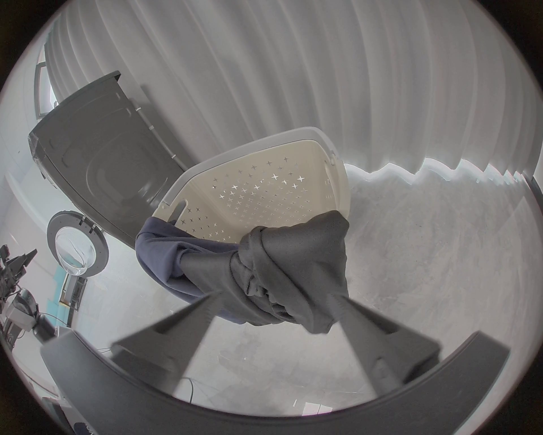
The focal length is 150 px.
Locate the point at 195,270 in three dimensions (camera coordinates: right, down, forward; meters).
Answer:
(-0.104, 0.071, 0.179)

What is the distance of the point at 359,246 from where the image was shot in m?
0.420

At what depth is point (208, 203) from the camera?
16.74 inches

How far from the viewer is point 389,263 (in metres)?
0.348

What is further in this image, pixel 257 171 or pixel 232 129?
pixel 232 129

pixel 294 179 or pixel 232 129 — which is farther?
pixel 232 129

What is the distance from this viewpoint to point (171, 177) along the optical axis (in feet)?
1.710

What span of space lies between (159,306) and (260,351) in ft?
1.812

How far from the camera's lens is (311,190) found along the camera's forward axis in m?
0.367

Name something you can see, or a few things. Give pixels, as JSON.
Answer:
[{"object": "bunched black garment", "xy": [289, 267]}]

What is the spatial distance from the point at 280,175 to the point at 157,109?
66.9 centimetres

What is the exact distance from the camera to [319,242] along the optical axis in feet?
0.404

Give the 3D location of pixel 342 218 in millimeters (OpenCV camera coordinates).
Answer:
(64, 1, 125)

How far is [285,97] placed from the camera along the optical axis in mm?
432

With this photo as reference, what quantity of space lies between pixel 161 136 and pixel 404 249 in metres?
0.971

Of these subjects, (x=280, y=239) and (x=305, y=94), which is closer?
(x=280, y=239)

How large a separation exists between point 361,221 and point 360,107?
0.402 metres

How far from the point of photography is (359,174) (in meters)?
0.604
